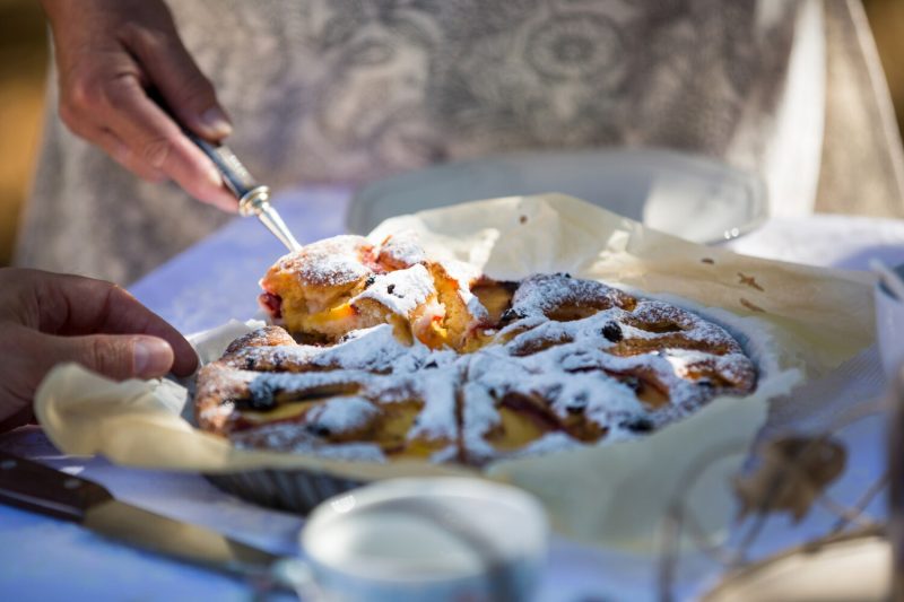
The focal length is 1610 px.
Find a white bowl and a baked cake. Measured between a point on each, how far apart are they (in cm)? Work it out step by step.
White bowl: pixel (426, 541), depth: about 55.3 cm
Baked cake: pixel (453, 363), depth: about 76.7 cm
Offset in the image plane: about 5.4 cm
Depth offset = 76.7 - 55.3 = 21.4 cm
Total distance = sqrt(offset in the image plane^2 + depth offset^2) = sqrt(5.4^2 + 21.4^2) = 22.1 cm
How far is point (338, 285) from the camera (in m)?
0.831
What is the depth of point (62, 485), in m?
0.706
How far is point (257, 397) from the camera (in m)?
0.741
